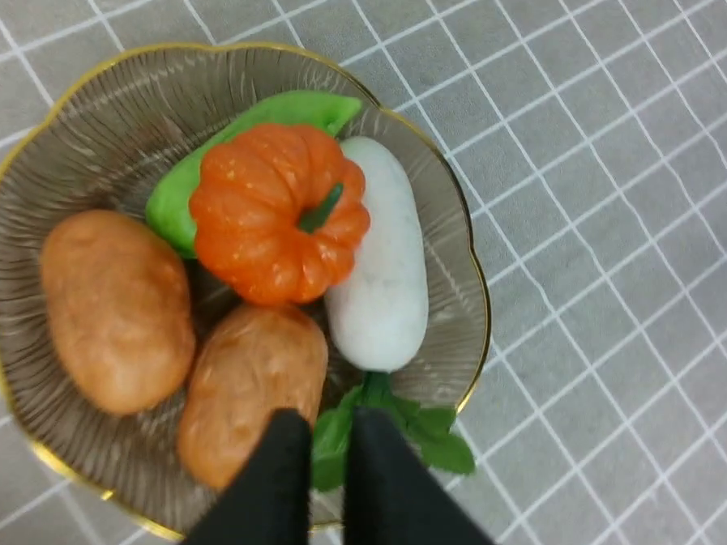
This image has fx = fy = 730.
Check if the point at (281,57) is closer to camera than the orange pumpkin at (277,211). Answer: no
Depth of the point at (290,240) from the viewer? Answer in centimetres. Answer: 29.6 centimetres
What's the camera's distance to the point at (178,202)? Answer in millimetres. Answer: 326 millimetres
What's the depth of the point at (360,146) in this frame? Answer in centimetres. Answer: 37.9 centimetres
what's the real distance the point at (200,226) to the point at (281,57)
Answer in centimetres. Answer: 12.1 centimetres
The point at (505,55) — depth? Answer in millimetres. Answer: 474 millimetres
